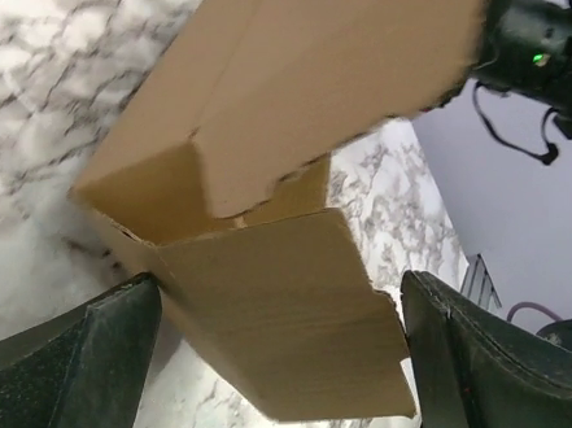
What's the camera depth reading for the surface at (432, 353), in centimetres? Just the number.
11.6
What's the camera depth reading for the surface at (419, 171), in centimetres? Just the number.
65.0
What's the camera depth reading for the surface at (49, 213), in centimetres? Just the number.
19.1
What's the camera depth reading for the surface at (387, 336), in centimetres? Just the number.
14.0
